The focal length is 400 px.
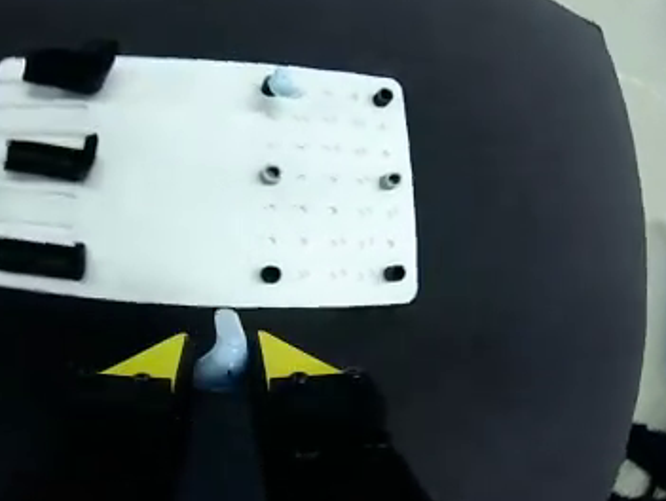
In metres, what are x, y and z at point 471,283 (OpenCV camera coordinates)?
(0.106, 0.027, 0.294)

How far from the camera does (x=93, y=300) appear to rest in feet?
0.682

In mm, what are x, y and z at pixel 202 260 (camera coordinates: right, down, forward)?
(-76, 7, 227)

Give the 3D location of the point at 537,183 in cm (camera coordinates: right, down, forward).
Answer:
(19.0, -5.3, 32.9)

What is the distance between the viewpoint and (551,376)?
320mm

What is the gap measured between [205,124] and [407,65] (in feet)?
0.550

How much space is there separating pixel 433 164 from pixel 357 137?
0.065 meters

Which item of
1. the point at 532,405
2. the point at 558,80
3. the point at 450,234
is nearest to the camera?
the point at 450,234

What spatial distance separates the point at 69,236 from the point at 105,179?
0.138ft

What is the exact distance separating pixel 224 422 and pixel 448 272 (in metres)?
0.183

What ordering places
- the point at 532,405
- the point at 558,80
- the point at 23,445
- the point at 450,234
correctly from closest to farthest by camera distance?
1. the point at 23,445
2. the point at 450,234
3. the point at 532,405
4. the point at 558,80

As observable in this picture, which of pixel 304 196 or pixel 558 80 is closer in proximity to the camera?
pixel 304 196

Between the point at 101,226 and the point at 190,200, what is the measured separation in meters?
0.057

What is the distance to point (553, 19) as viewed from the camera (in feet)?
1.257

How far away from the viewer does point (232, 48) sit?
0.815 ft

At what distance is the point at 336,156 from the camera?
25.9 centimetres

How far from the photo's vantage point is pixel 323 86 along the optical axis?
261 millimetres

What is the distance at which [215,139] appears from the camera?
0.768 ft

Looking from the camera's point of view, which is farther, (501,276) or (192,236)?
(501,276)

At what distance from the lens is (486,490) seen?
293 mm

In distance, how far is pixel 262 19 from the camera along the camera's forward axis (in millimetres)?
258

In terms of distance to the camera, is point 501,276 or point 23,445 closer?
point 23,445

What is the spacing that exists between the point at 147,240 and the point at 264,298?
0.078 metres
